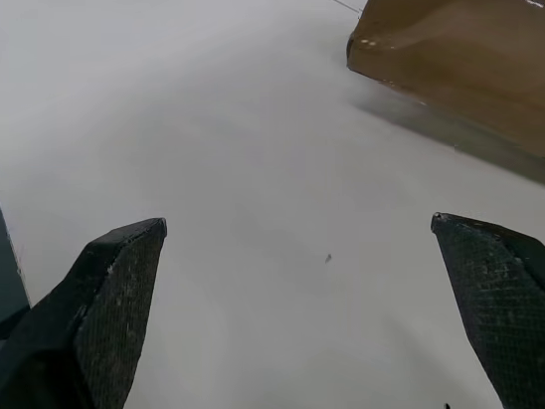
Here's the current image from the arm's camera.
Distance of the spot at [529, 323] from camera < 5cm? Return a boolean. False
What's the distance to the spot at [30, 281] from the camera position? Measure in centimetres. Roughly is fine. 23cm.
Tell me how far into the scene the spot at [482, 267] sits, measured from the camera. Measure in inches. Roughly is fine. 3in.
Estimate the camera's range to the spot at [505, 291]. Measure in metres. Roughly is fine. 0.07m.
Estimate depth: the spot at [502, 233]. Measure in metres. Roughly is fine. 0.08m.
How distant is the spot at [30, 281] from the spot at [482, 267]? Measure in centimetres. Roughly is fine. 24cm.
